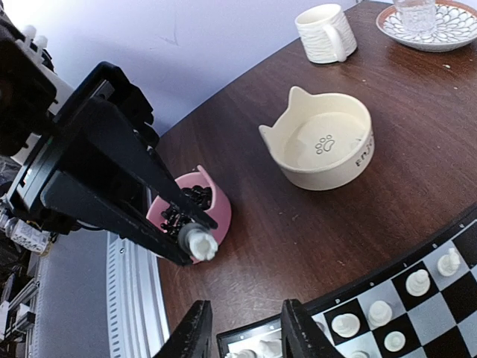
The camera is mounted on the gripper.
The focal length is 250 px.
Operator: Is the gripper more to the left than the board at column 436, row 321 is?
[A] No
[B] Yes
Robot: B
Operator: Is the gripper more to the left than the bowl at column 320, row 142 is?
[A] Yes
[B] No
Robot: A
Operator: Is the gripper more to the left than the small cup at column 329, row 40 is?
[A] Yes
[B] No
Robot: A
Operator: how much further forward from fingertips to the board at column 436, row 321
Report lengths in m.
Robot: 0.013 m.
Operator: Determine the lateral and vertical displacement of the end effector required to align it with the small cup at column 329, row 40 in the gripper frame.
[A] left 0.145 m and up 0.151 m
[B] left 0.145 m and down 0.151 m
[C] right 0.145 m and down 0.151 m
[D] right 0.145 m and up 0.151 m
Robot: D
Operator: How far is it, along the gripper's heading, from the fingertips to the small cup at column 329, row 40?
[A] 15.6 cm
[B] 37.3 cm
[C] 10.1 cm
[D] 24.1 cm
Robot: B
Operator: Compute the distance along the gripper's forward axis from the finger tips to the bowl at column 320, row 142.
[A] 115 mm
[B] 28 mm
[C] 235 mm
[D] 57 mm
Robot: C
